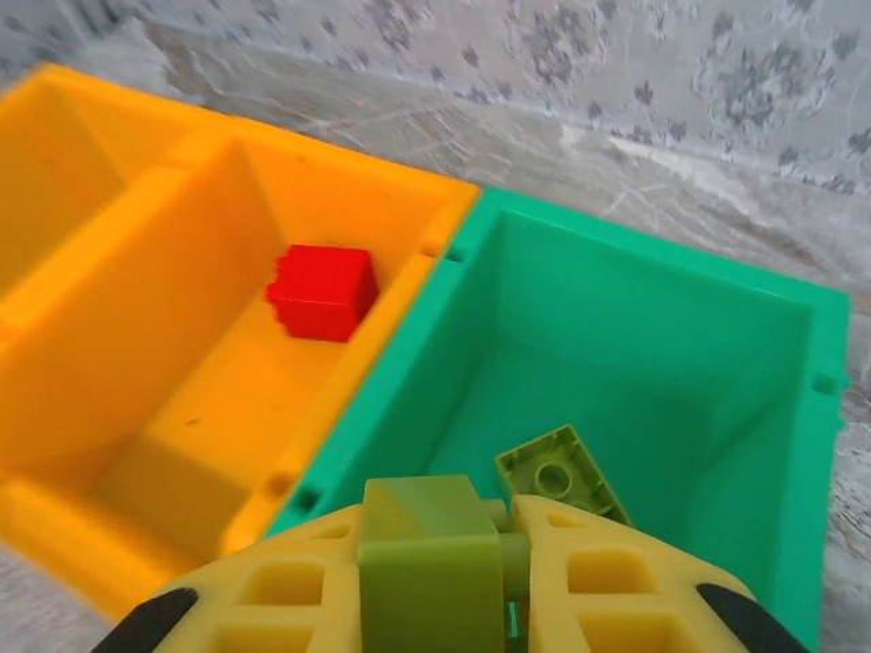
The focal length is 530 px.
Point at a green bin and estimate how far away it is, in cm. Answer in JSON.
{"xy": [653, 354], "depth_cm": 19.6}
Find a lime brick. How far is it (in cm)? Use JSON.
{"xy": [433, 563], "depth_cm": 6.7}
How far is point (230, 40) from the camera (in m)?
0.427
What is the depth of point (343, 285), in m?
0.230
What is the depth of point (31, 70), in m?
0.467
